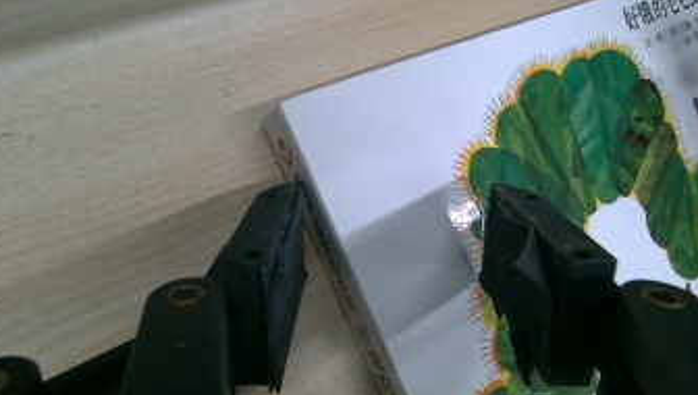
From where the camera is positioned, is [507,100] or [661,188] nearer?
[507,100]

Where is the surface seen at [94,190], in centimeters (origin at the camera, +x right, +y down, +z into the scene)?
(-5.3, -0.2, 9.6)

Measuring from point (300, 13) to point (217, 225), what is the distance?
60 mm

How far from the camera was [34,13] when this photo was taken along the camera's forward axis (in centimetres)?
9.5

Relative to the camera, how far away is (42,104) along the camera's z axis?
0.094 meters

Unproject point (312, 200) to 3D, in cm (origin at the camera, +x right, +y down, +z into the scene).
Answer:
(-0.7, 0.1, 9.1)

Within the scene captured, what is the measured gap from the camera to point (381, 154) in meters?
0.093

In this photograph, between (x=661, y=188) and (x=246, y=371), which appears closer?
(x=246, y=371)

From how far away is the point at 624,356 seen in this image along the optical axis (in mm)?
63

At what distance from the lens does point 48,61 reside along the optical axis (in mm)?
95

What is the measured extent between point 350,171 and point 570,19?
0.105 m

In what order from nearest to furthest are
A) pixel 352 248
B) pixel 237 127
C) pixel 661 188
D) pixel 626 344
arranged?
pixel 626 344
pixel 352 248
pixel 237 127
pixel 661 188

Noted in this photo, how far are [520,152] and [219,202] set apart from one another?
0.246 feet

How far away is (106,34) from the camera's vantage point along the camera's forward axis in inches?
3.95

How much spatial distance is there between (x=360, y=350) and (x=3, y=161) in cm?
8.7

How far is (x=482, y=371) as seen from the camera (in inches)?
3.90

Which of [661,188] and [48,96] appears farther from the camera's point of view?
[661,188]

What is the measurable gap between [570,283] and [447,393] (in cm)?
4.2

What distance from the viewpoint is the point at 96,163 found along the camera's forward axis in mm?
96

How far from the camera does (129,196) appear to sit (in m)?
0.098

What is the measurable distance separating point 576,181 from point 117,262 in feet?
0.394

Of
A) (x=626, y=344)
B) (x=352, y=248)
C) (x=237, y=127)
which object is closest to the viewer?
(x=626, y=344)

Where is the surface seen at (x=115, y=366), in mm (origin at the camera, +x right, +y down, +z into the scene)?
(-36, 26, 70)
